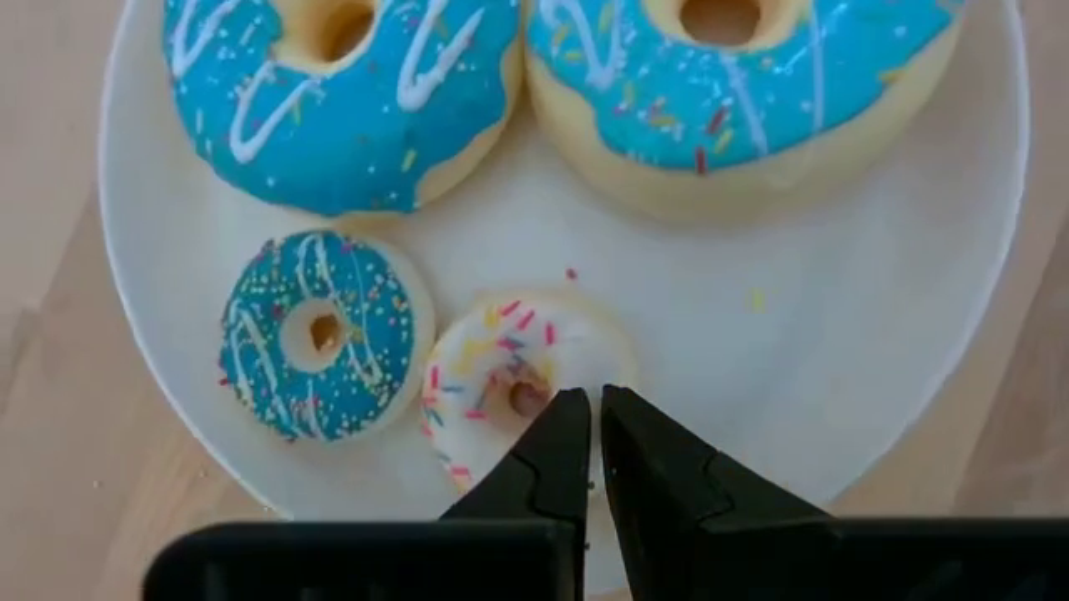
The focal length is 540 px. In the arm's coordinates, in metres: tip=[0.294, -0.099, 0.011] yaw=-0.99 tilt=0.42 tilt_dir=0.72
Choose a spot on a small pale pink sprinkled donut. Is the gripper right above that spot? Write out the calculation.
Small pale pink sprinkled donut: pixel (520, 361)
Where the gripper would land: (587, 395)
Offset right in the image ≈ -0.014 m
Offset up in the image ≈ 0.008 m
Image right, in the arm's axes = (cos(yaw), sin(yaw)) = (cos(-0.99), sin(-0.99)) = (0.549, -0.836)
Image up, in the arm's axes = (-sin(yaw), cos(yaw)) = (0.836, 0.549)
Move = offset right · image right + offset up · image up = -0.014 · (0.549, -0.836) + 0.008 · (0.836, 0.549) = (-0.001, 0.016) m
Goal = tip + move = (0.294, -0.099) + (-0.001, 0.016) = (0.293, -0.083) m
Length of the move = √((-0.001)² + 0.016²) = 0.016 m
Lined up (within 0.02 m)? 0.016 < 0.02, so yes
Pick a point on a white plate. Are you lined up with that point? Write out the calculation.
White plate: pixel (802, 286)
Where the gripper would land: (587, 395)
Offset right in the image ≈ 0.046 m
Offset up in the image ≈ 0.024 m
Image right, in the arm's axes = (cos(yaw), sin(yaw)) = (cos(-0.99), sin(-0.99)) = (0.549, -0.836)
Image up, in the arm's axes = (-sin(yaw), cos(yaw)) = (0.836, 0.549)
Move = offset right · image right + offset up · image up = 0.046 · (0.549, -0.836) + 0.024 · (0.836, 0.549) = (0.045, -0.025) m
Goal = tip + move = (0.294, -0.099) + (0.045, -0.025) = (0.339, -0.124) m
Length of the move = √(0.045² + (-0.025)²) = 0.051 m
Lined up (within 0.02 m)? 0.051 ≥ 0.02, so no
